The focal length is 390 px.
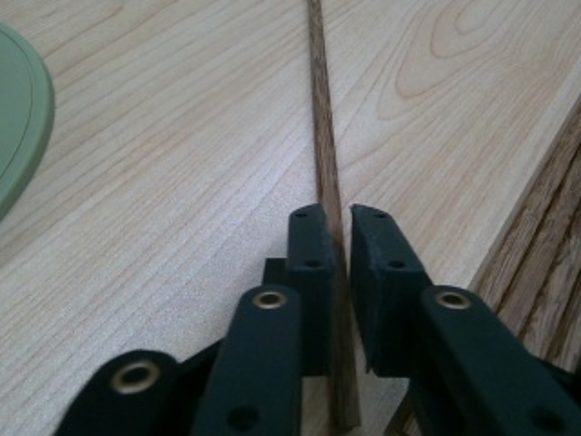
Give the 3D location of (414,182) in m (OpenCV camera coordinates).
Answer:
(0.041, -0.012, 0.128)

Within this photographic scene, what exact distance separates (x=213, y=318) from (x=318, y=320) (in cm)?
4.0

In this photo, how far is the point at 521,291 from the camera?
106 millimetres

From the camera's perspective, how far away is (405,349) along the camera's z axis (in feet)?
0.25

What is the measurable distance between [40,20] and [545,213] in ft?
0.70

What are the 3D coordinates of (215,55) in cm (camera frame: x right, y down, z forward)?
(-3.1, -6.6, 16.0)

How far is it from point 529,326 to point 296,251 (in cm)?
6.9

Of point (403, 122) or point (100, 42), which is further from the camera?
point (100, 42)

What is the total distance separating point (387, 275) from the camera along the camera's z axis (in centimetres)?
7.3

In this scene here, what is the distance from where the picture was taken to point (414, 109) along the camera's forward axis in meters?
0.14

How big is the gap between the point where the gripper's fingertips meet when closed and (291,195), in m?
0.02

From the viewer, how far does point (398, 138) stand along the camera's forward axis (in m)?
0.14

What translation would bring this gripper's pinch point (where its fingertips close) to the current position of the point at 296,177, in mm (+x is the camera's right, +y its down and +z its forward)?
(-10, -20, 16)

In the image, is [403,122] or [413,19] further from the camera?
[413,19]

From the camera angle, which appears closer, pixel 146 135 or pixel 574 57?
pixel 146 135

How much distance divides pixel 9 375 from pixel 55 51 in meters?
0.13

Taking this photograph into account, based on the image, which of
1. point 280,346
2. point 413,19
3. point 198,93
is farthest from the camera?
point 413,19

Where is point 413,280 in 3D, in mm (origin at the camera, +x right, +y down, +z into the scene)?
(23, 12, 73)

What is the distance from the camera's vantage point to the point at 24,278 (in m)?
0.11

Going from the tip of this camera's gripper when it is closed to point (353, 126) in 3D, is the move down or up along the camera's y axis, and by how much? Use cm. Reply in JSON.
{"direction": "up", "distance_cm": 3.9}

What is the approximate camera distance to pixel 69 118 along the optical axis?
14.1cm

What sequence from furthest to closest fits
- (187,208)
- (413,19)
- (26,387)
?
(413,19), (187,208), (26,387)

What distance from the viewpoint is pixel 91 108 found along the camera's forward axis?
0.14m

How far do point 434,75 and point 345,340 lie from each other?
0.382 feet

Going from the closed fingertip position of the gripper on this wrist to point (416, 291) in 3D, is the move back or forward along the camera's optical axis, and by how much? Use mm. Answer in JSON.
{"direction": "back", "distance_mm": 39}

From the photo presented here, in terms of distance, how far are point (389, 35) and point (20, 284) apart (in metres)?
0.16

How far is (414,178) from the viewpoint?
12.8cm
